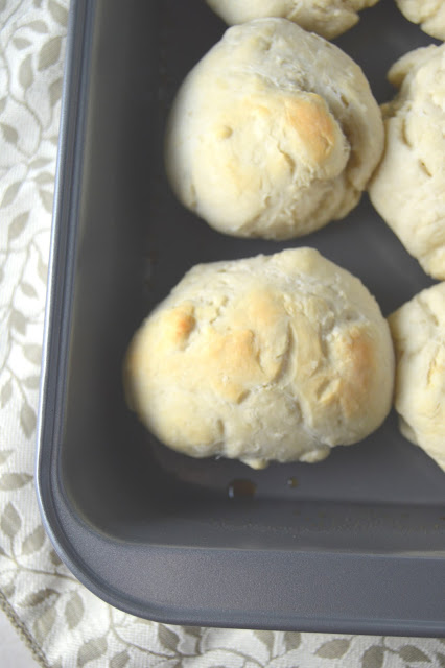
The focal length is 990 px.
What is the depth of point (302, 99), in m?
0.312
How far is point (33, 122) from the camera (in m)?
0.355
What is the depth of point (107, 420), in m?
0.313
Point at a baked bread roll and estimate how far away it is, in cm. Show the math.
Pixel: (262, 361)
Opposite edges: (126, 376), (392, 347)
Size in the image = √((392 − 126)² + (376 − 347)²) = 268 px
Actual size ≈ 8.3 cm
Distance from the camera = focal length × actual size / size in the image = 990 × 8.3 / 268 = 30.7 cm
